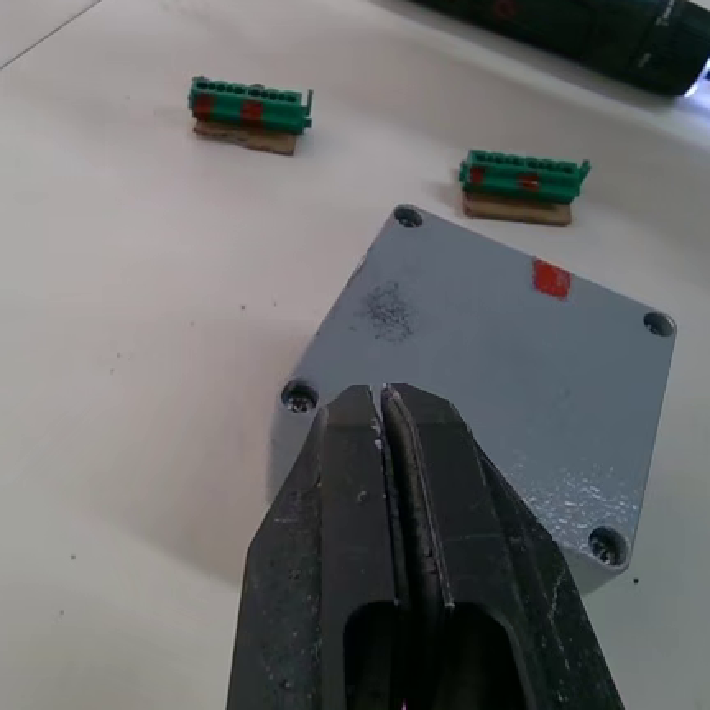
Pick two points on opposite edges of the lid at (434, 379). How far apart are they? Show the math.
Physical size ≈ 7.5 cm
Edges: (310, 342), (653, 445)
Size in pixels = sqrt((653 - 310)^2 + (445 - 342)^2) = 358 px
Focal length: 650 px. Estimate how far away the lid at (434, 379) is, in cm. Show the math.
Depth = focal length * physical size / size in pixels = 650 * 7.5 / 358 = 13.6 cm
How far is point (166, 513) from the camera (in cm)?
16.9
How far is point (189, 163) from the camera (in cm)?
24.8
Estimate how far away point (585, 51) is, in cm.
29.8
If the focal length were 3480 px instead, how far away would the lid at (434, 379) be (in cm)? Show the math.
Depth = focal length * physical size / size in pixels = 3480 * 7.5 / 358 = 72.9 cm
